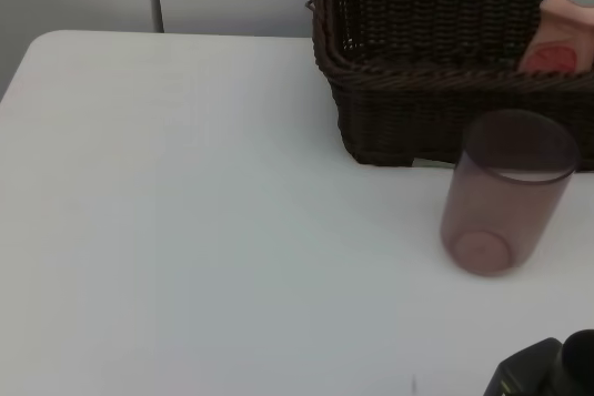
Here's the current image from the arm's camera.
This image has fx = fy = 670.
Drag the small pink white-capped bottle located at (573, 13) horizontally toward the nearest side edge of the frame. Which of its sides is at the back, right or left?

Left.

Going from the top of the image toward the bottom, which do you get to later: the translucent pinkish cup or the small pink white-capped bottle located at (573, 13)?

The translucent pinkish cup.

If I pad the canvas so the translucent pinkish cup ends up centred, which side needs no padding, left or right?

Left.

